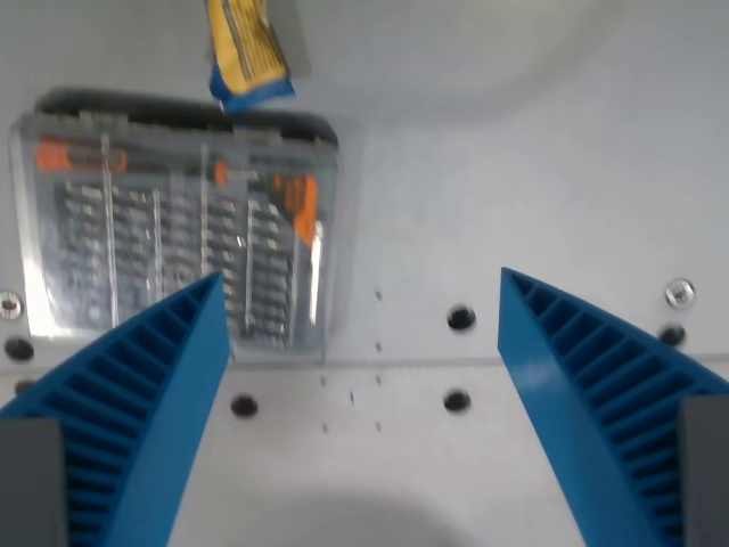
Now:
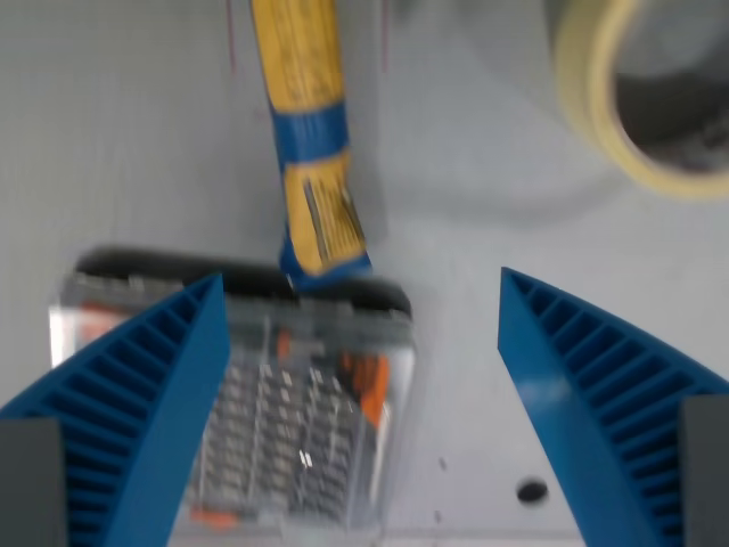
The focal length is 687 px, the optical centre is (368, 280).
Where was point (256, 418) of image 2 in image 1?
[202, 247]
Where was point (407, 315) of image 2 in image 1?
[332, 144]
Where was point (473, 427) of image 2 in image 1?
[403, 257]
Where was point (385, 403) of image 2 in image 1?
[316, 223]
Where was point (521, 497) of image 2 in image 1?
[451, 324]
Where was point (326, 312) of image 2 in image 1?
[257, 141]
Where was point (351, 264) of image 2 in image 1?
[274, 86]
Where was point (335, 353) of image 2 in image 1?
[268, 178]
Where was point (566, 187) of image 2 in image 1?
[466, 14]
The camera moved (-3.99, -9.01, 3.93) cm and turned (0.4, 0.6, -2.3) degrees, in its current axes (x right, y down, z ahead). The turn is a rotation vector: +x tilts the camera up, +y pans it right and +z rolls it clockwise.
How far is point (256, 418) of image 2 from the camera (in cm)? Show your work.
Same point in image 1: (202, 247)
Lens distortion: small
With the camera's turn undone = (202, 247) rotated by (-0.4, -0.6, 2.3) degrees = (196, 245)
Parallax in y = 245 − 418 = -173 px
Pixels from centre = 245 − 280 = -35 px
Depth = (focal length × move down − pixels from centre × move ahead) ÷ parallax = (687 × (-9.01) − (-35) × 3.93) ÷ (-173) = (-6189.87 − (-137.55)) ÷ (-173) = -6052.32 ÷ (-173) = 35.0 cm
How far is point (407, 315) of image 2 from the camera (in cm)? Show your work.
Same point in image 1: (332, 144)
Lens distortion: small
With the camera's turn undone = (332, 144) rotated by (-0.4, -0.6, 2.3) degrees = (330, 147)
Parallax in y = 147 − 315 = -168 px
Pixels from centre = 147 − 280 = -133 px
Depth = (focal length × move down − pixels from centre × move ahead) ÷ parallax = (687 × (-9.01) − (-133) × 3.93) ÷ (-168) = (-6189.87 − (-522.69)) ÷ (-168) = -5667.18 ÷ (-168) = 33.7 cm
